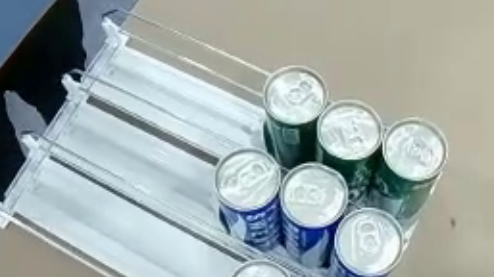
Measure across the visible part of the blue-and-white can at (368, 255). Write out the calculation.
Real size ≈ 4.8 cm
Endpoints: (337, 235), (392, 270)
Size in the image = √((392 − 337)² + (270 − 235)²) = 65 px
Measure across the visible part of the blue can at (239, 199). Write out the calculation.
Real size ≈ 4.5 cm
Endpoints: (218, 199), (277, 199)
Size in the image = 277 − 218 = 59 px
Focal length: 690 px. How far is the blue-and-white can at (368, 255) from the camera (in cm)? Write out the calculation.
Distance from the camera = focal length × real size ÷ size in the image = 690 × 4.8 ÷ 65 = 51.0 cm
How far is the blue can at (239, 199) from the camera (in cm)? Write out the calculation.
Distance from the camera = focal length × real size ÷ size in the image = 690 × 4.5 ÷ 59 = 52.6 cm
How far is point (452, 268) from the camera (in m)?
0.643
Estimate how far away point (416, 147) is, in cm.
52.7
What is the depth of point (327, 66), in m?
0.710
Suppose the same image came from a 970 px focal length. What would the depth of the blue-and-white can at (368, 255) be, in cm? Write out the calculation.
Distance from the camera = focal length × real size ÷ size in the image = 970 × 4.8 ÷ 65 = 71.6 cm
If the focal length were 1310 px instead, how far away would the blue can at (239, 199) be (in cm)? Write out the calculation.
Distance from the camera = focal length × real size ÷ size in the image = 1310 × 4.5 ÷ 59 = 99.9 cm
